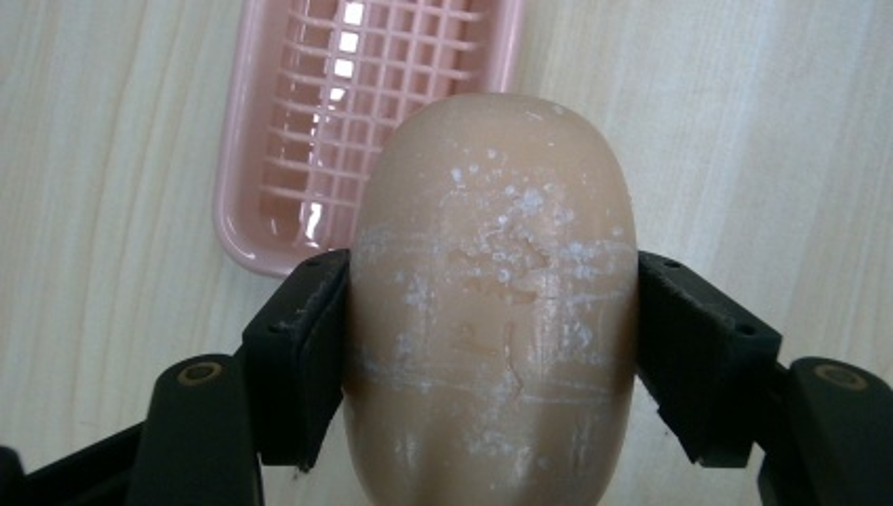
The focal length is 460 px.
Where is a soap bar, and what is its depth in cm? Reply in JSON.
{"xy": [491, 363], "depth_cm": 7.2}
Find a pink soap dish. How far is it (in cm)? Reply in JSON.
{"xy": [346, 62], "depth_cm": 15.8}
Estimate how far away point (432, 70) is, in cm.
15.7
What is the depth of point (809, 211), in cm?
16.2
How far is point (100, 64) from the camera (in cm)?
17.5
